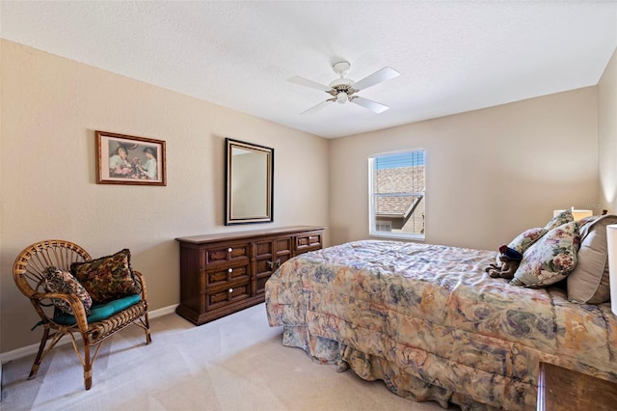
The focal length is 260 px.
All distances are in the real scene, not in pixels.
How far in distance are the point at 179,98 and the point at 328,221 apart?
3.39 meters

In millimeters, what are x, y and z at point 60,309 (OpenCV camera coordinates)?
(-1876, 783, 1937)

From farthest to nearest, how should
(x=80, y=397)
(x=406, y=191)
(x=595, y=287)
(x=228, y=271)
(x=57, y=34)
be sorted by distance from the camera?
1. (x=406, y=191)
2. (x=228, y=271)
3. (x=57, y=34)
4. (x=80, y=397)
5. (x=595, y=287)

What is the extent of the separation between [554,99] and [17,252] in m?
5.72

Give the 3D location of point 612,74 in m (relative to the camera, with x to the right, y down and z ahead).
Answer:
(2.68, -1.15, 2.26)

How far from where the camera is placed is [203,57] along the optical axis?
234 centimetres

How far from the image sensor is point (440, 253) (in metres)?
2.65

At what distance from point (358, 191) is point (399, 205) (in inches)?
32.3

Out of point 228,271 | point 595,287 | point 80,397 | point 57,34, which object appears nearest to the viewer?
point 595,287

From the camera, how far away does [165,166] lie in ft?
9.80

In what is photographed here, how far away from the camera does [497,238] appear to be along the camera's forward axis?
3467 mm

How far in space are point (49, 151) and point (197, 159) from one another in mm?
1334

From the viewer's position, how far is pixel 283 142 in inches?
173

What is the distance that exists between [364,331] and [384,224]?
309 cm

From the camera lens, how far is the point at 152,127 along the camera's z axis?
2902 millimetres

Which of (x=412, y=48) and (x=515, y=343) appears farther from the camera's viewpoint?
(x=412, y=48)

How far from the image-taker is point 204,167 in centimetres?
335

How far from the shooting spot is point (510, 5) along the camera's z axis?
1.72 meters

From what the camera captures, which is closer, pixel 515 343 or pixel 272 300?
pixel 515 343

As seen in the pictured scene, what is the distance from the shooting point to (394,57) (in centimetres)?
233

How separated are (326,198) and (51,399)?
4.39 meters

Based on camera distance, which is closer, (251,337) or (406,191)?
(251,337)

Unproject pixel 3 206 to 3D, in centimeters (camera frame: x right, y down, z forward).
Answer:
(-248, 1, 209)
